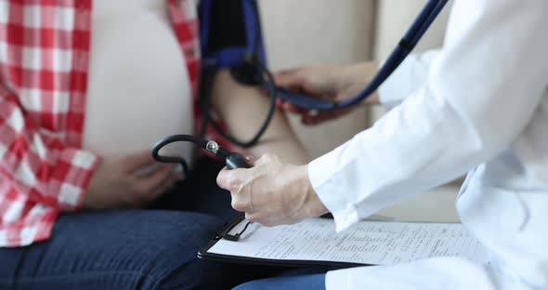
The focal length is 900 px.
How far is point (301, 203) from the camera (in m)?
0.816
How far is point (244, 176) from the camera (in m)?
0.838
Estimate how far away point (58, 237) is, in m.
0.992
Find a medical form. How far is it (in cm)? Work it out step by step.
Pixel: (352, 243)
Edge pixels: (210, 249), (480, 243)
Size in pixels = √((480 − 210)² + (249 − 243)²) = 270 px
True size ≈ 27.0 cm
Depth = focal length × true size / size in pixels = 900 × 27.0 / 270 = 90.0 cm
